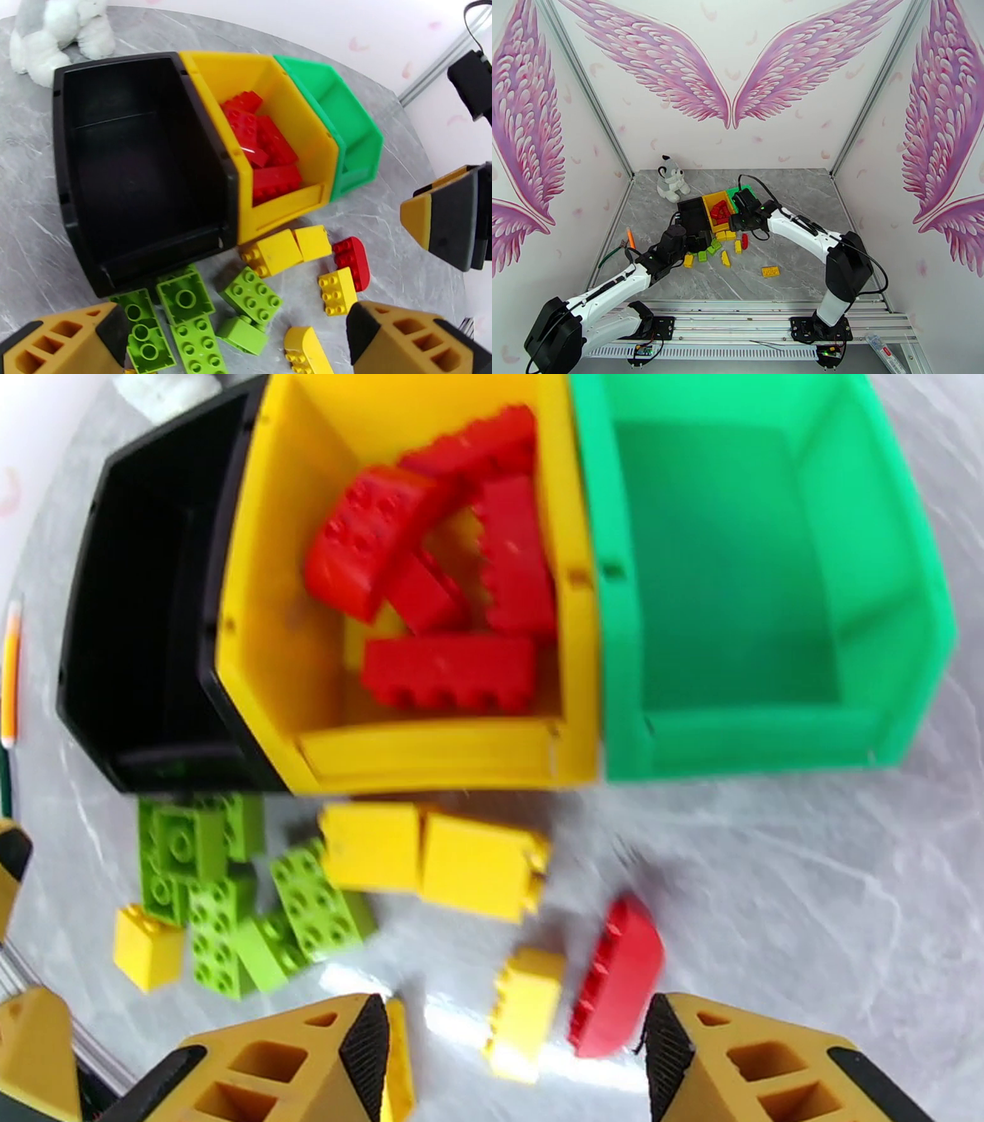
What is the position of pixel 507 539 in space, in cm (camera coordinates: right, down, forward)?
(0.6, -7.7, 18.8)

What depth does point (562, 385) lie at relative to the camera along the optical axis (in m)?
0.143

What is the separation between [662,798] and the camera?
8.11 inches

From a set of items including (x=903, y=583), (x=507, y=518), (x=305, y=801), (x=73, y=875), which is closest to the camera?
(x=903, y=583)

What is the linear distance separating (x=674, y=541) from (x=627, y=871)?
0.139 meters

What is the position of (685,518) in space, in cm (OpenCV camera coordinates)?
(8.3, -10.0, 20.6)

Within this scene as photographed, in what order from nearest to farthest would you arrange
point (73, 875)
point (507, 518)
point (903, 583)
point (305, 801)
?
point (903, 583) → point (507, 518) → point (305, 801) → point (73, 875)

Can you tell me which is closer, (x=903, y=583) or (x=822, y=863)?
(x=903, y=583)

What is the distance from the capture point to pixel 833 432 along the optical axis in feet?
0.495

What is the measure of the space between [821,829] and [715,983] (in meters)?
0.080

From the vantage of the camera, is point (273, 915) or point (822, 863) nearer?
point (822, 863)

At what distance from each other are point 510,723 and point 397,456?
160mm

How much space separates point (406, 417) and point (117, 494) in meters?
0.161

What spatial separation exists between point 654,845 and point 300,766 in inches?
5.55

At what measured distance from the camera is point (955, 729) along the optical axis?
0.177 m

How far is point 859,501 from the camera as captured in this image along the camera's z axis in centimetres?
14.8

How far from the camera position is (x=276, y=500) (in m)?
0.173

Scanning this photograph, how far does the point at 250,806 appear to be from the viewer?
0.231m

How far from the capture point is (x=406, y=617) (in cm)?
19.4

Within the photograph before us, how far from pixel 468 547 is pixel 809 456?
0.541ft

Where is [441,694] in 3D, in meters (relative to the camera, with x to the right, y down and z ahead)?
(-0.018, -0.019, 0.194)

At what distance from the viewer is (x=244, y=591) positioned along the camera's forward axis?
161 millimetres
